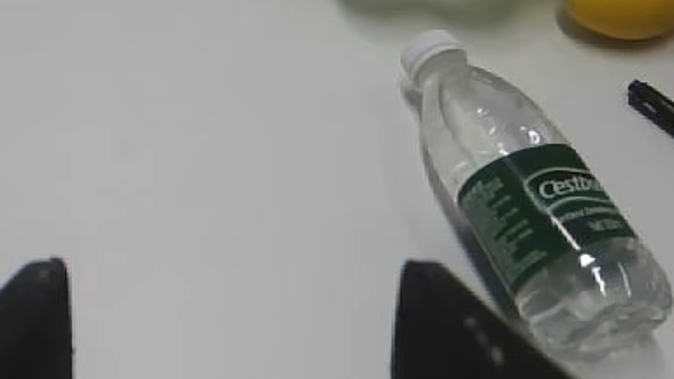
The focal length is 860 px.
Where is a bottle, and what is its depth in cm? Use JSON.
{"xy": [530, 199], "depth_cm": 37.2}
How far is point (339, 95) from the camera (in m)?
0.480
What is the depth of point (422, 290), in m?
0.106
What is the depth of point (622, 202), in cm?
43.1
